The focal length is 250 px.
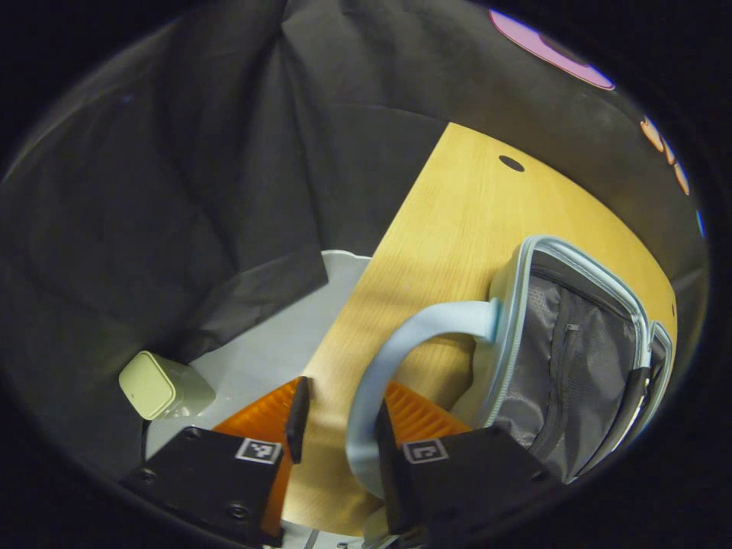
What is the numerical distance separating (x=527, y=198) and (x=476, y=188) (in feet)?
0.353

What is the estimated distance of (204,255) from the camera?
0.489m

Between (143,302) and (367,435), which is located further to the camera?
(143,302)

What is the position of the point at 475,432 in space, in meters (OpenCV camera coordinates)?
(0.043, 0.066, 0.066)

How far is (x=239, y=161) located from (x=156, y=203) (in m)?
0.219

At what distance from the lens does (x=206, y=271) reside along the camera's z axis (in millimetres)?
516

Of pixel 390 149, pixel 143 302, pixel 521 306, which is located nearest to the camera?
pixel 521 306

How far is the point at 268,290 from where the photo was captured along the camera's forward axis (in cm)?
70.6

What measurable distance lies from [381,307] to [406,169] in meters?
0.556

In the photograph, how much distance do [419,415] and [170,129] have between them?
1.714ft

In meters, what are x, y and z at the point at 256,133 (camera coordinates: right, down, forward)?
(-0.237, -0.368, 0.424)

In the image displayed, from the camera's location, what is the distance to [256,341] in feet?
2.407

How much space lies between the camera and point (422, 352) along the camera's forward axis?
164 millimetres

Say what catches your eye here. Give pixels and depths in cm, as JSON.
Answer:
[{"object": "suitcase handle", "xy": [388, 357], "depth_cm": 12.2}]

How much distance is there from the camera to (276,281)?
0.723 m

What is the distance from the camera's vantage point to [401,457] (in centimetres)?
5.9

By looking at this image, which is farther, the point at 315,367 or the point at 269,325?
the point at 269,325

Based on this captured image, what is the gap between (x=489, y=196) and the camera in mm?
300
